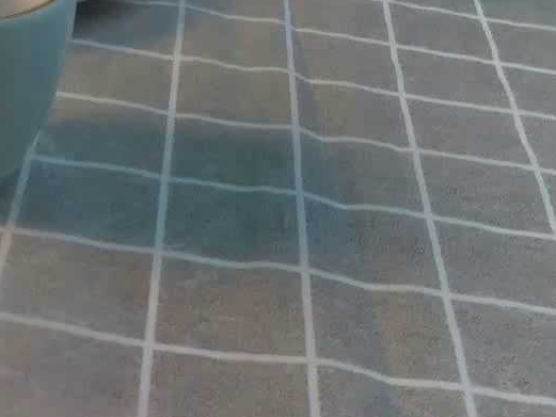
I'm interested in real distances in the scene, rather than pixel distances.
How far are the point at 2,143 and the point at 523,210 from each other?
19.5 centimetres

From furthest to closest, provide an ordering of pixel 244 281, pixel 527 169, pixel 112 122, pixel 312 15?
pixel 312 15 → pixel 527 169 → pixel 112 122 → pixel 244 281

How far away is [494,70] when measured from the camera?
0.45 m

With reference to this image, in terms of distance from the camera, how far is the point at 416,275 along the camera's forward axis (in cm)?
33.3

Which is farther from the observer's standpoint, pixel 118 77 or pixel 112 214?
pixel 118 77

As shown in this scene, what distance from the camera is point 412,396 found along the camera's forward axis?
29.1 cm

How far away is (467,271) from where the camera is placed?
340mm

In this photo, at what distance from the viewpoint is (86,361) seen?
272mm

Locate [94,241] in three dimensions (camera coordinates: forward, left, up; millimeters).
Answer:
(309, 59, -11)

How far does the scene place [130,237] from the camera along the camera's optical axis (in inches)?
12.38

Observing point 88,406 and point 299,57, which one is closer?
point 88,406

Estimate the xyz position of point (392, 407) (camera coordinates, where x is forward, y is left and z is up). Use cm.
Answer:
(28.6, -3.4, -5.9)

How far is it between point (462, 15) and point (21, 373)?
301 mm

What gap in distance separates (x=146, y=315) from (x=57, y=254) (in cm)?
3.6

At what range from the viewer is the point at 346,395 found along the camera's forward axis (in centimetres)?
28.6

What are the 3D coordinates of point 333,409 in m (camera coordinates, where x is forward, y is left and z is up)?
(0.280, -0.016, -0.058)

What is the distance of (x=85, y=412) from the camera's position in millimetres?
259

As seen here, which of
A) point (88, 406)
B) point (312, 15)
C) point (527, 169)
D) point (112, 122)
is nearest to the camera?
point (88, 406)

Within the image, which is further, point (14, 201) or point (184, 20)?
point (184, 20)

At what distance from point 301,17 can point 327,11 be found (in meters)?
0.01

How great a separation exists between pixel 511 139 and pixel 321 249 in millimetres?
119

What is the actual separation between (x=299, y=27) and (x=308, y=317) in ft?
0.58

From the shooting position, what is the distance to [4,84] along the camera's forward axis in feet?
0.89
